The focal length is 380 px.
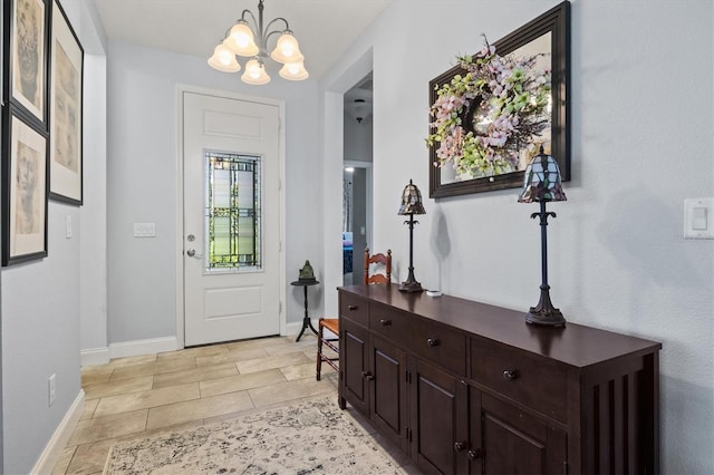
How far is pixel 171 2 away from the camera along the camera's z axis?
9.24 ft

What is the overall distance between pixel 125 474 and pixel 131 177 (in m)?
2.53

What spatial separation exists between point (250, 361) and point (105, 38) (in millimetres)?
3060

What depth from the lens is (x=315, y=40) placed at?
11.1 feet

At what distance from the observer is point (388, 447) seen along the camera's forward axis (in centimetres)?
198

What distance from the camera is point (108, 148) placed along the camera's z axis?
11.0 feet

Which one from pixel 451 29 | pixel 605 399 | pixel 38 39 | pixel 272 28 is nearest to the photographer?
pixel 605 399

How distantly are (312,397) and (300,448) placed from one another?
618mm

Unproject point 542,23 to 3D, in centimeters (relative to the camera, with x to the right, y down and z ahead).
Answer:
(80, -92, 162)

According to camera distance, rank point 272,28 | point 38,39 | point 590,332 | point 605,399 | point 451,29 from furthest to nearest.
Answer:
point 272,28, point 451,29, point 38,39, point 590,332, point 605,399

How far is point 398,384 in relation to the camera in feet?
5.95

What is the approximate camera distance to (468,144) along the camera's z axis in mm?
1898

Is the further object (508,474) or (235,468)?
(235,468)

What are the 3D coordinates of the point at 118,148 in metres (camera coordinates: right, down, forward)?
(-2.14, -0.80, 3.38)

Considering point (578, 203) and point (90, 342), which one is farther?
point (90, 342)

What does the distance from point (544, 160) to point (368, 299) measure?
111 centimetres

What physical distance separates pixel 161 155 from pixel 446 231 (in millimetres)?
2807

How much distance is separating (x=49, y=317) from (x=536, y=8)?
2710mm

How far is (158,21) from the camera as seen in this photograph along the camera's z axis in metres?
3.06

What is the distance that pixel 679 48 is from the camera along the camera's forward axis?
1208 mm

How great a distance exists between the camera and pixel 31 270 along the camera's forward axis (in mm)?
1630

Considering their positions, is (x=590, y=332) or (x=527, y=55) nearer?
(x=590, y=332)

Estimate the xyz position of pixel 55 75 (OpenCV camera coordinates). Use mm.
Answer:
(-1534, -825, 1914)
